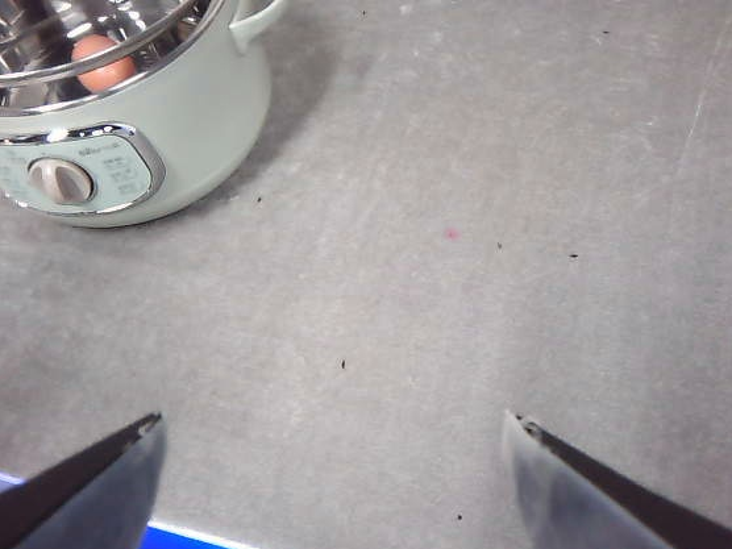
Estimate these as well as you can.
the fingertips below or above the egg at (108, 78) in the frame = below
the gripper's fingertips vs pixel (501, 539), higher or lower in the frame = higher
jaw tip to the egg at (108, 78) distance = 31.8 centimeters
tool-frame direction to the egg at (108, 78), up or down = up
